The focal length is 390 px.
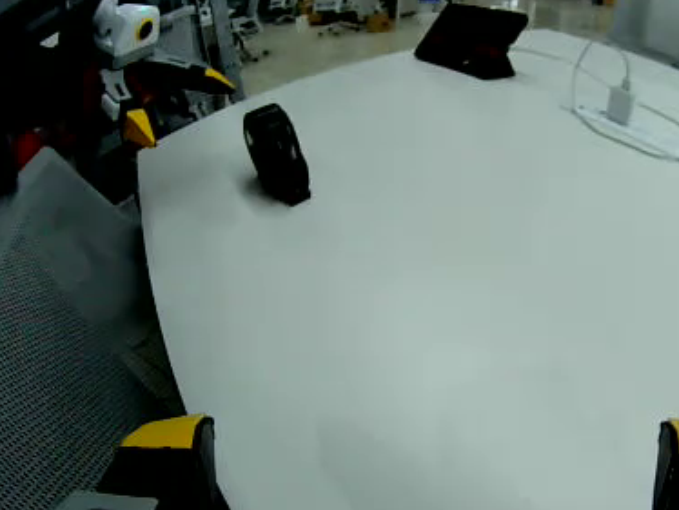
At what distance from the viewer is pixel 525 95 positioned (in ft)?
1.65

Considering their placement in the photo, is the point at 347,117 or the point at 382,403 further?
the point at 347,117

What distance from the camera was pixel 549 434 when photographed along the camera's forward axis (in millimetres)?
180

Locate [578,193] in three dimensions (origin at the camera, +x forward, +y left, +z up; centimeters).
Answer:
(32.0, -23.1, 6.0)

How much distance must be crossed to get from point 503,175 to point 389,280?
178 millimetres

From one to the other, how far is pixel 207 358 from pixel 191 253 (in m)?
0.13

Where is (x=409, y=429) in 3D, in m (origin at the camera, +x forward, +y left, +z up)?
(0.206, -0.036, -0.102)

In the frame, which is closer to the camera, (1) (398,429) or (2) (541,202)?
(1) (398,429)

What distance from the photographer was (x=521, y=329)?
0.23 meters

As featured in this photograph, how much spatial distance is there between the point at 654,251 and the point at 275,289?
327mm

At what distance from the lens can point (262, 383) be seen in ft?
0.81

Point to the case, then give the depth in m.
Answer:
[275,156], 0.383 m

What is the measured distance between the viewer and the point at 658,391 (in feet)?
0.56

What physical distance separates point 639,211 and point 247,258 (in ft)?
1.23

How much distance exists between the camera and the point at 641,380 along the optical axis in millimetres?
182

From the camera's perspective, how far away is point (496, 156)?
1.265ft

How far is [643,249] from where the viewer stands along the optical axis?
253 millimetres

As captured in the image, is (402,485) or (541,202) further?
(541,202)
